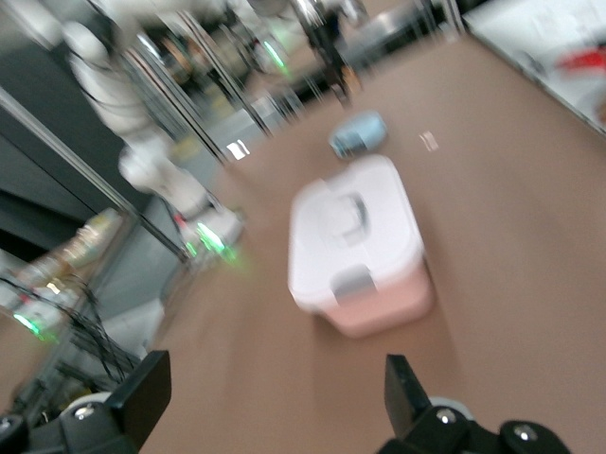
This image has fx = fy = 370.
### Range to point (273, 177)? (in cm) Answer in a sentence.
From where the picture was taken, point (273, 177) is about 138.0 centimeters away.

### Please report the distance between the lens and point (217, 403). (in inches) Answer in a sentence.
The distance from the camera to point (217, 403) is 29.8 inches.

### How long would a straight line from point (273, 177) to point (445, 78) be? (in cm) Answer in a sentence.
A straight line from point (273, 177) to point (445, 78) would be 68.0 centimeters long.

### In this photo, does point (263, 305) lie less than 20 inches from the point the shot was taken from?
no

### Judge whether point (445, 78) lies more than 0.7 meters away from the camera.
yes

